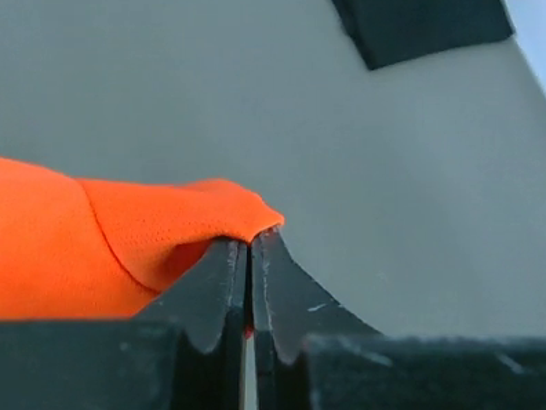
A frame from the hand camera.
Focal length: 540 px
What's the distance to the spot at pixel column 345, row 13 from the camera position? 67.2 centimetres.
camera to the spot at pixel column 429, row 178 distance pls 65.2 centimetres.
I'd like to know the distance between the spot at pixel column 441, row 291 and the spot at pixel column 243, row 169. 26.0 centimetres.
